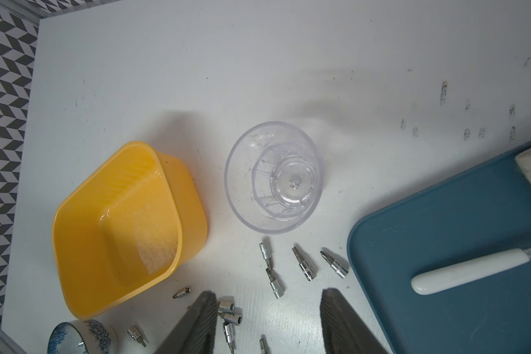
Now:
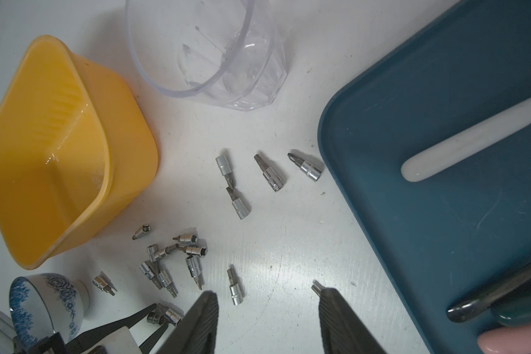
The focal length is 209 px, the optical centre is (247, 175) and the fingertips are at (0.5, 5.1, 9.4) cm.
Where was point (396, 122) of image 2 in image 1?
[408, 245]
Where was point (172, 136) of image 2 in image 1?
[221, 216]
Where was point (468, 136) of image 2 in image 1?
[462, 270]
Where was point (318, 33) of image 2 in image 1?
[348, 166]
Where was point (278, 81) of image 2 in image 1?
[316, 195]
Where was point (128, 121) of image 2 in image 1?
[191, 207]
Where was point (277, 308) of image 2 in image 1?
out of view
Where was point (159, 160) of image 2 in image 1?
[207, 235]
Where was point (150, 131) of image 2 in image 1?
[203, 210]
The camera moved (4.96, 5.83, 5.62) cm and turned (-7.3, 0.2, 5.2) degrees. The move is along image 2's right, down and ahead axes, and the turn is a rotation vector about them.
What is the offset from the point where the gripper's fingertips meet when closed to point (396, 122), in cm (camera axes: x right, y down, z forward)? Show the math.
Match in image 1: (408, 245)
Lens distortion: small, but non-square pixels can throw off triangulation
Depth ≈ 15.3 cm
Right of the camera ≈ 10.9 cm
Down from the camera ≈ -3.6 cm
Offset = (right, down, depth) - fingertips = (10.9, -3.6, 15.3) - (0.5, 5.1, 9.4) = (10.4, -8.7, 5.9) cm
Between the fingers? no
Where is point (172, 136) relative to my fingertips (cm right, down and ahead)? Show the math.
Match in image 1: (221, 216)
Lens distortion: small, but non-square pixels can throw off triangulation
Depth ≈ 22.9 cm
Right of the camera ≈ -8.2 cm
Down from the camera ≈ -3.9 cm
Offset = (right, down, depth) - fingertips = (-8.2, -3.9, 22.9) - (0.5, 5.1, 9.4) = (-8.7, -9.0, 13.5) cm
Between the fingers? no
